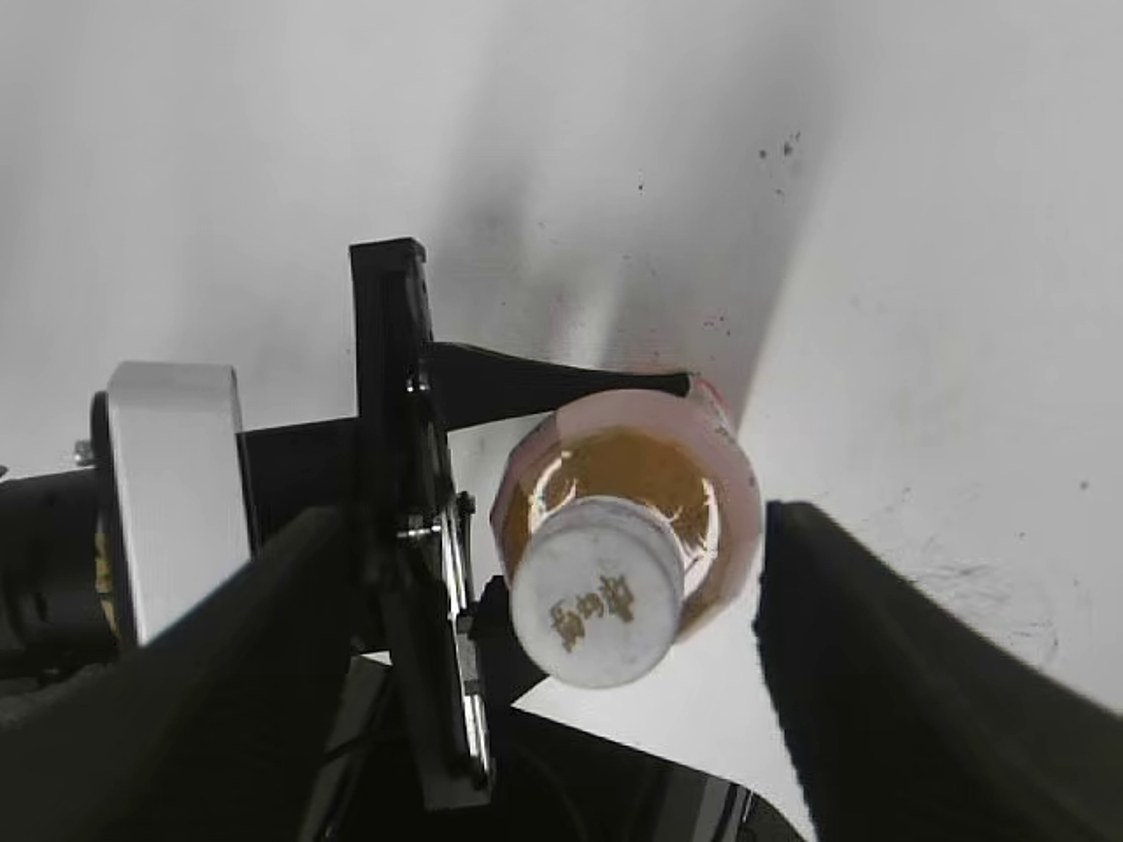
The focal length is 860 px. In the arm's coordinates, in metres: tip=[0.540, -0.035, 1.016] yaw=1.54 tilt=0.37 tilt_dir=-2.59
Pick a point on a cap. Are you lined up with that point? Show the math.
Cap: pixel (595, 590)
Where the gripper would land: (591, 510)
Gap right in the image ~ 0.001 m
Gap up in the image ~ -0.013 m
Image right, in the arm's axes = (cos(yaw), sin(yaw)) = (cos(1.54), sin(1.54)) = (0.031, 1.000)
Image up, in the arm's axes = (-sin(yaw), cos(yaw)) = (-1.000, 0.031)
Move = gap right * image right + gap up * image up = 0.001 * (0.031, 1.000) + (-0.013) * (-1.000, 0.031) = (0.013, 0.001) m
New position = tip + move = (0.540, -0.035) + (0.013, 0.001) = (0.553, -0.034) m
Length of the move = sqrt(0.013**2 + 0.001**2) = 0.013 m
Lined up (within 0.02 m)? 0.013 < 0.02, so yes
